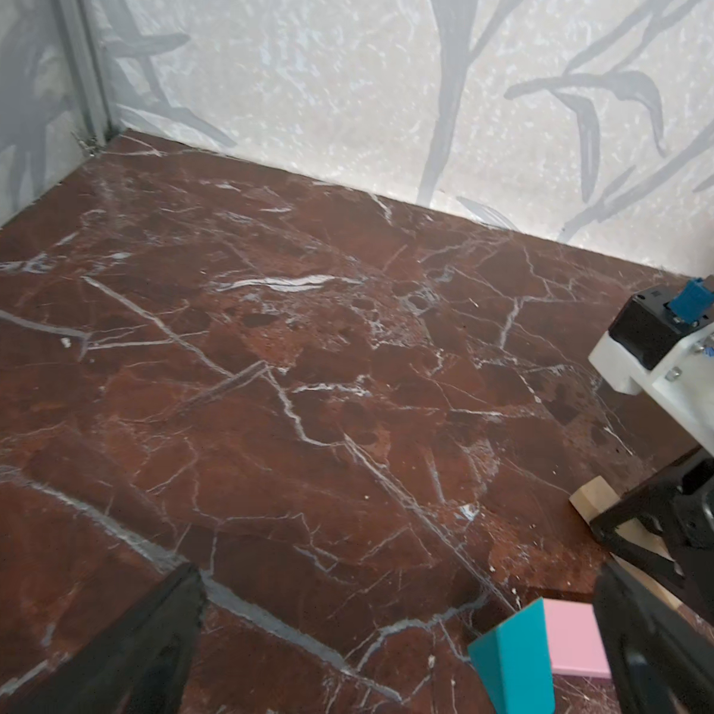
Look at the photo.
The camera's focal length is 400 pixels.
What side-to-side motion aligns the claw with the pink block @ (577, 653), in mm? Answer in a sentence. The side offset from the fingertips to the pink block @ (577, 653) works out to 93 mm right.
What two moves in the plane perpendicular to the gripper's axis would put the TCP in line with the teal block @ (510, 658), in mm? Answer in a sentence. To line the gripper up with the teal block @ (510, 658) in its own frame, it should move 52 mm right and 110 mm down.
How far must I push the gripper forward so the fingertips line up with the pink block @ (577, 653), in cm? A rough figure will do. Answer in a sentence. Looking down the gripper's axis, the fingertips are behind the pink block @ (577, 653) by 6 cm.
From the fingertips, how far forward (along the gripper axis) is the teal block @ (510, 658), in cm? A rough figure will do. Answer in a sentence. The axial distance from the jaws to the teal block @ (510, 658) is 4 cm.
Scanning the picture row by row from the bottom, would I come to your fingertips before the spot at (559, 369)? Yes.
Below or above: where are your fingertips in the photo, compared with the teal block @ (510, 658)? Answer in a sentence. The fingertips appear above the teal block @ (510, 658) in the photo.
